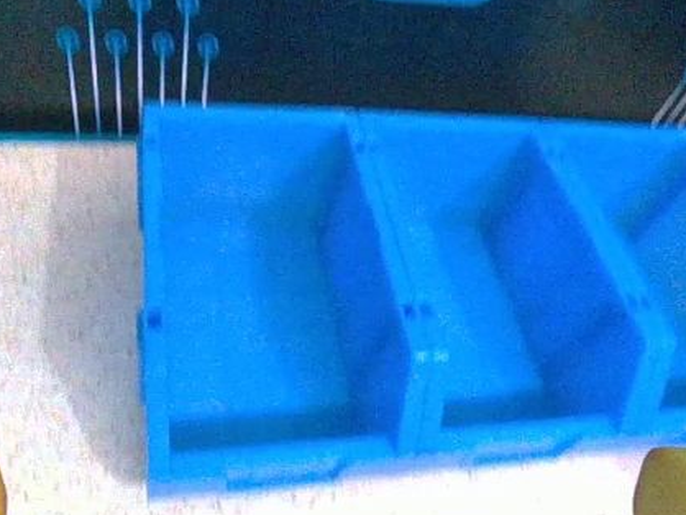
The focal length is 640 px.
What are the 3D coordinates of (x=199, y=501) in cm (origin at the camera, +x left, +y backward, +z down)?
(8.7, -38.5, 14.8)

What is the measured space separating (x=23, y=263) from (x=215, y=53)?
229 mm

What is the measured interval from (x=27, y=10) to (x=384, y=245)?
324 millimetres

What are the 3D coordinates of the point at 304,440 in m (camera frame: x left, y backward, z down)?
(0.026, -0.422, 0.120)

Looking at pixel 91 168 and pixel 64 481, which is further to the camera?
pixel 91 168

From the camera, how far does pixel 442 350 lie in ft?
1.170

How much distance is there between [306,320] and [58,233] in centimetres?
20.1

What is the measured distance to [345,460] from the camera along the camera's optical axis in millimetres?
366

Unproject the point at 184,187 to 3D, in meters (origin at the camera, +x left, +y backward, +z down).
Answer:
(0.118, -0.470, -0.052)

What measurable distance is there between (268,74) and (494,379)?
0.318 metres

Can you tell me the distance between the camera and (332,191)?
1.629ft

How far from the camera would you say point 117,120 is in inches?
21.94

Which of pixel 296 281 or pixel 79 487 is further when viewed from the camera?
pixel 296 281

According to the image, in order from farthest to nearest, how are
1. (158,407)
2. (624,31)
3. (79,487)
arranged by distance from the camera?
(624,31), (79,487), (158,407)

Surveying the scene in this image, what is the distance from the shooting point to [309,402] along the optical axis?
0.439m

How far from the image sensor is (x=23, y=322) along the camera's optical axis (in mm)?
426

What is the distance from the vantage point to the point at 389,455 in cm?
37.4

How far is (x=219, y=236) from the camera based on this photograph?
507 mm

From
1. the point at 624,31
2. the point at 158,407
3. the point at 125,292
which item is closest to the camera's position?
the point at 158,407

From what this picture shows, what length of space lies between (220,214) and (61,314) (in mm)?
140

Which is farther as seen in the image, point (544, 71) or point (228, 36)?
point (544, 71)

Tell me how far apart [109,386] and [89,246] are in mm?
118

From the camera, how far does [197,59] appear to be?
530 mm
